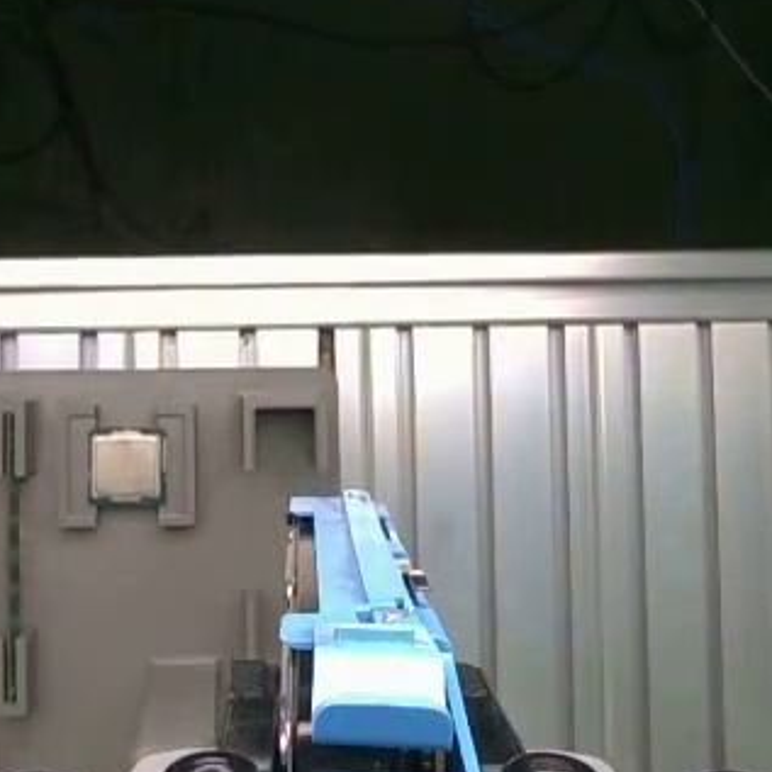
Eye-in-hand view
To fit around the square silver processor chip located at (125, 456), the fingers should spread 0.03 m.
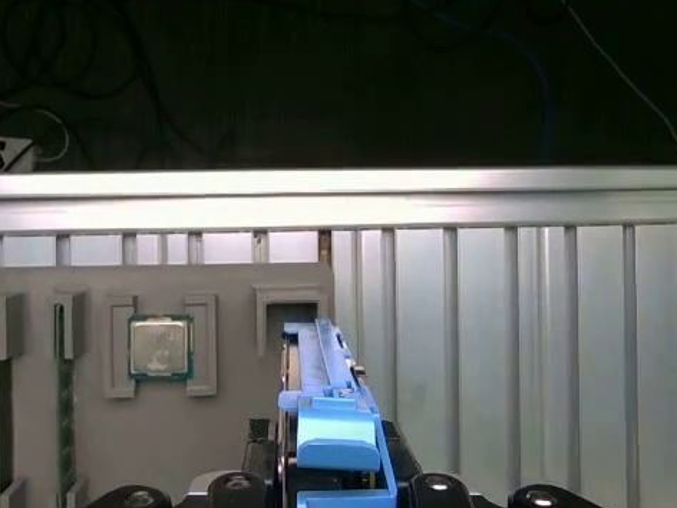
To fit around the processor chip located at (161, 337), the fingers should spread 0.03 m.
